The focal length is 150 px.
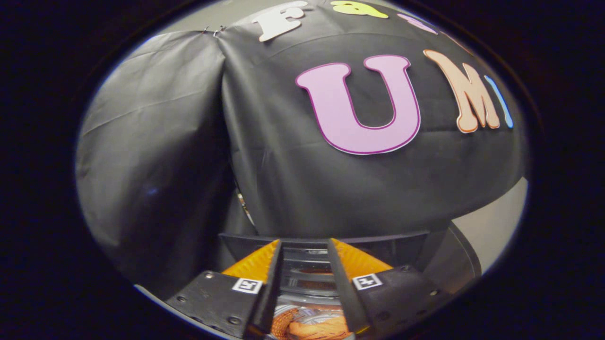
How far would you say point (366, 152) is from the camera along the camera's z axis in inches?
14.83

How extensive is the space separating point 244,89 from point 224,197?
361 millimetres

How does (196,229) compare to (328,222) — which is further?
(328,222)

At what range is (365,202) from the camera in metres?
0.415

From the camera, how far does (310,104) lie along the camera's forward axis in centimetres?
37.4

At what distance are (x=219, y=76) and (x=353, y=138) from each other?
0.455 meters

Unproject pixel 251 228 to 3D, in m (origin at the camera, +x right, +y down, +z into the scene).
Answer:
(-0.176, 0.191, 0.448)

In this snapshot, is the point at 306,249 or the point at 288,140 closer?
the point at 306,249

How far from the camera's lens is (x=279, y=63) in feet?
1.082

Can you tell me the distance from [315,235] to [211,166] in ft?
1.293

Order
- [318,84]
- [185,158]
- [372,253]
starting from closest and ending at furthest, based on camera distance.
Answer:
1. [372,253]
2. [185,158]
3. [318,84]

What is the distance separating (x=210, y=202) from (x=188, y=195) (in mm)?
66

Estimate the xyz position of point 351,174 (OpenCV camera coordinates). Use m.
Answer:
(0.123, -0.007, 0.407)

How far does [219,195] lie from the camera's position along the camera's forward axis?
361 millimetres

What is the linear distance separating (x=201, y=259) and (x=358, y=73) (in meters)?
0.665

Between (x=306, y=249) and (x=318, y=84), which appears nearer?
(x=306, y=249)

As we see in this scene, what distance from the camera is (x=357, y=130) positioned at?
1.188 feet

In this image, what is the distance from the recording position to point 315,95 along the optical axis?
355 millimetres

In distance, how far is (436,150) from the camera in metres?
0.292

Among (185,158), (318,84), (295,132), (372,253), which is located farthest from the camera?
(295,132)

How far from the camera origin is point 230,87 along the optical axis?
1.140ft

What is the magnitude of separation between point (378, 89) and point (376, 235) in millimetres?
479

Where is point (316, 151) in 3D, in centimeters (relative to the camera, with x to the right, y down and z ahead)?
(2.8, -7.7, 42.0)
